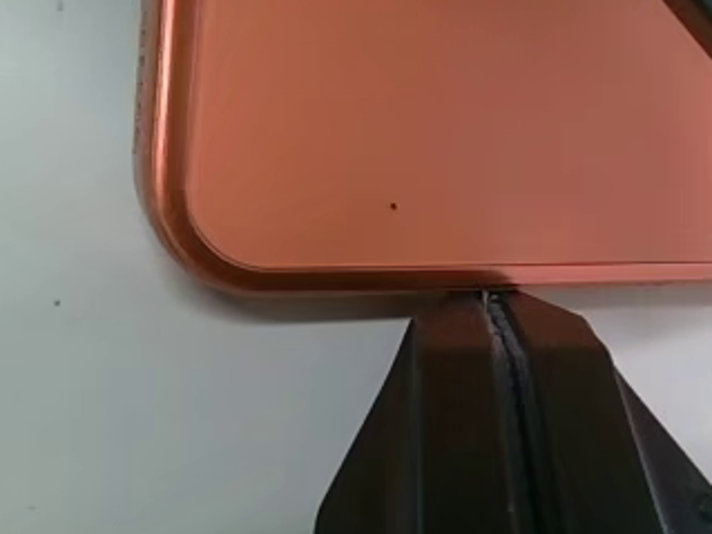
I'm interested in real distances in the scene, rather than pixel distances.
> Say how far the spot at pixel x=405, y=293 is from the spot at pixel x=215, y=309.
2.0 centimetres
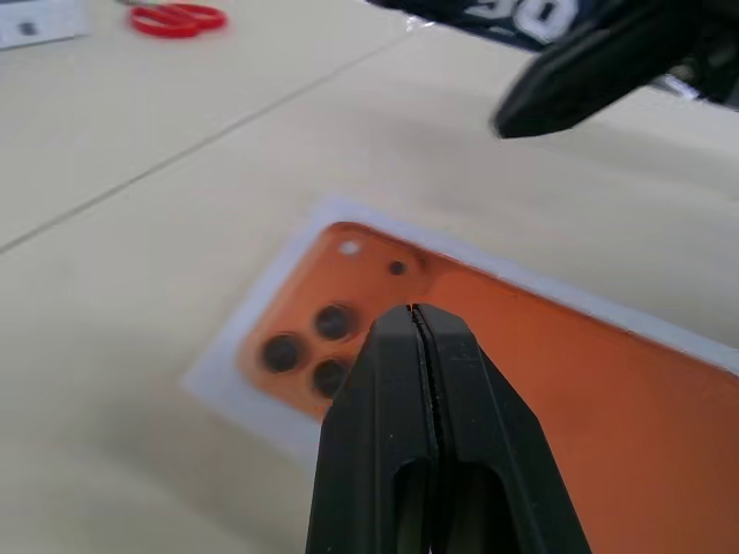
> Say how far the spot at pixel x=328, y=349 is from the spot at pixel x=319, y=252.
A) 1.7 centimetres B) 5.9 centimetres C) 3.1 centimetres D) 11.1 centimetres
B)
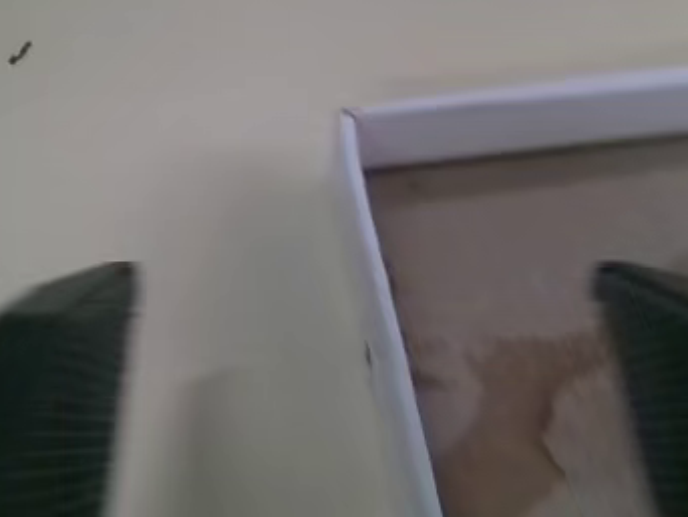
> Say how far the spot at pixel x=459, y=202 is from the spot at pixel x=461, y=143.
1.1 centimetres
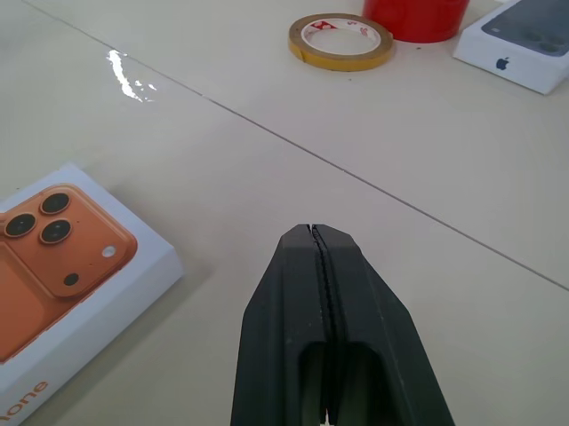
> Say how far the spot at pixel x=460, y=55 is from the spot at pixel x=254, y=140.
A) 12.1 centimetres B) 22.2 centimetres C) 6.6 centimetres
B)
